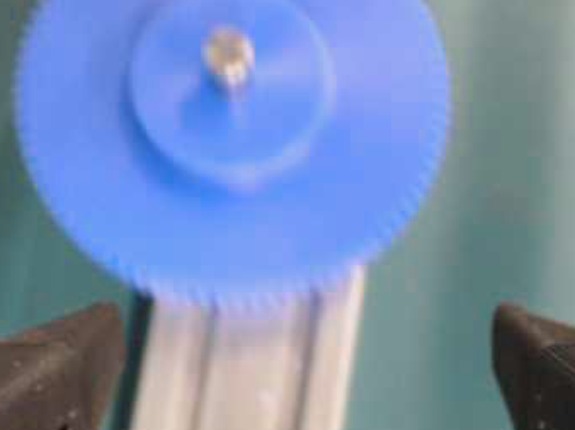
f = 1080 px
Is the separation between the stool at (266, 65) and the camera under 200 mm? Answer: not in this picture
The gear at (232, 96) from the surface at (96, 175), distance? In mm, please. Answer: 43 mm
